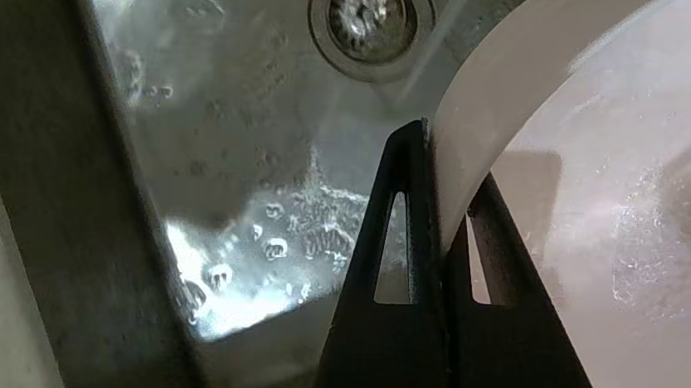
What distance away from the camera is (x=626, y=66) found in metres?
0.149

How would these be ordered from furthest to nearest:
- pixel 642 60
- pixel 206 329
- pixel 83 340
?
pixel 206 329 > pixel 83 340 > pixel 642 60

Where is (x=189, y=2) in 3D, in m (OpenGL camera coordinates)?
(-0.135, 0.167, -0.471)

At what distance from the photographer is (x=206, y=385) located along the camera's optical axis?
1.446 ft

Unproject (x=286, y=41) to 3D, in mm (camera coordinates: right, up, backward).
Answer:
(-51, 137, -480)

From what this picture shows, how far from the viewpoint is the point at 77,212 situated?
1.063 ft

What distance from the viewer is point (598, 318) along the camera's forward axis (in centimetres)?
16.9

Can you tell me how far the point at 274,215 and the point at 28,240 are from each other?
0.741 feet

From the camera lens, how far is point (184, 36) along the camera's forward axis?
46.9 centimetres

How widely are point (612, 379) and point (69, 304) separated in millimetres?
246

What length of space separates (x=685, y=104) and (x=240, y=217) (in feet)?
1.196

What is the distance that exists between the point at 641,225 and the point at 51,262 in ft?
0.861

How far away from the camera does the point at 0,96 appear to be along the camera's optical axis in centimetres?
27.6

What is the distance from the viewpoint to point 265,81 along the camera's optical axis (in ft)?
1.559

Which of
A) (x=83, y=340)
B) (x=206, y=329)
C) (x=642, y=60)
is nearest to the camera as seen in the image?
(x=642, y=60)

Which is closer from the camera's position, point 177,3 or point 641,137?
point 641,137

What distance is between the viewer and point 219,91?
470 mm

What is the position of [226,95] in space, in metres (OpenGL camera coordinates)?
(-0.101, 0.086, -0.470)

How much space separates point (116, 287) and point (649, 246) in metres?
0.299

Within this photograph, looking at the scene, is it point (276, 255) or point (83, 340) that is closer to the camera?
point (83, 340)

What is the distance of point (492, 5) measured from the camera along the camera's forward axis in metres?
0.504

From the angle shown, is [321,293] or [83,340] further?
[321,293]

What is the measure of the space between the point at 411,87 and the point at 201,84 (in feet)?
0.608
